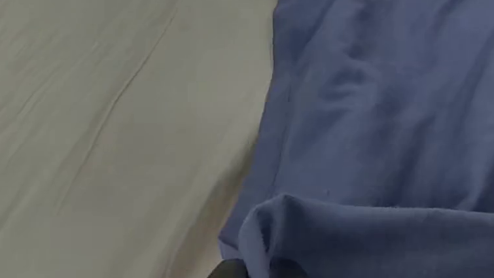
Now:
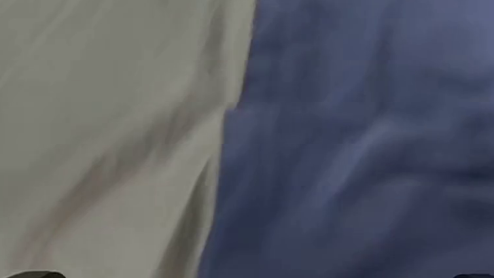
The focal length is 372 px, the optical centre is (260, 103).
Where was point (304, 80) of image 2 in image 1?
out of view
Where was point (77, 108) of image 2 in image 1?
out of view
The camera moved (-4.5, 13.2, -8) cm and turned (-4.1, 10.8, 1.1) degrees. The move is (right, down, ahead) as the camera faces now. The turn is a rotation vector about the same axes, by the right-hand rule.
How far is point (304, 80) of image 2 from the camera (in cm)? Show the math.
In image 1: out of view, so can't triangulate
Estimated depth ≈ 23.9 cm
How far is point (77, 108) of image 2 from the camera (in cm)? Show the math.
In image 1: out of view, so can't triangulate
Estimated depth ≈ 21.6 cm
